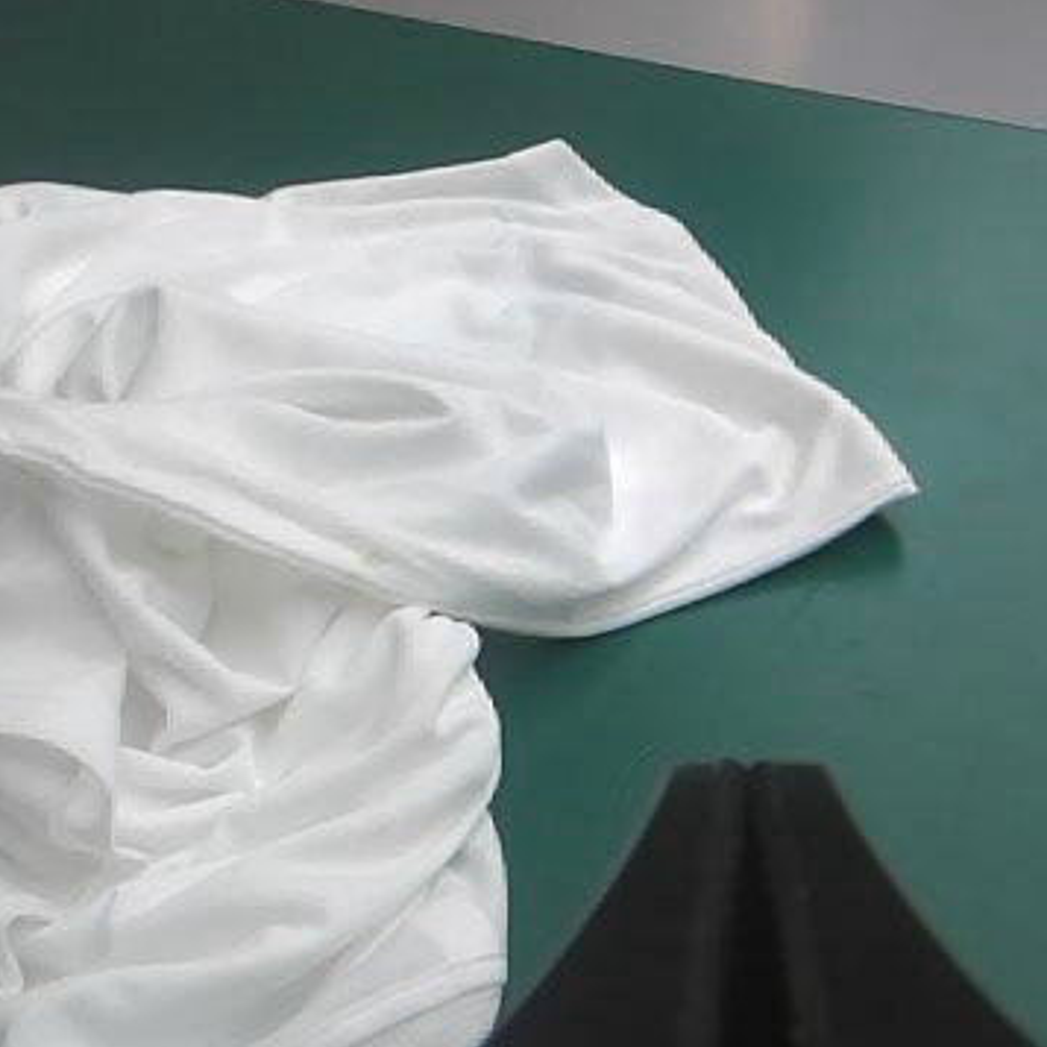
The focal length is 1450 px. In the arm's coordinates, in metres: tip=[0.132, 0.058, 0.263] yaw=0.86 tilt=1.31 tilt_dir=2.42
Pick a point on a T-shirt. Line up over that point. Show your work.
T-shirt: pixel (230, 500)
Spot straight below the gripper: below the image
Error right in the image ~ -0.118 m
Error up in the image ~ 0.207 m
Image right, in the arm's axes = (cos(yaw), sin(yaw)) = (cos(0.86), sin(0.86)) = (0.652, 0.758)
Image up, in the arm's axes = (-sin(yaw), cos(yaw)) = (-0.758, 0.652)
Move = error right * image right + error up * image up = -0.118 * (0.652, 0.758) + 0.207 * (-0.758, 0.652) = (-0.234, 0.046) m
Target = tip + move = (0.132, 0.058) + (-0.234, 0.046) = (-0.102, 0.104) m
Distance to move = sqrt((-0.234)**2 + 0.046**2) = 0.238 m
Lined up before the move (within 0.02 m)? 0.238 >= 0.02, so no
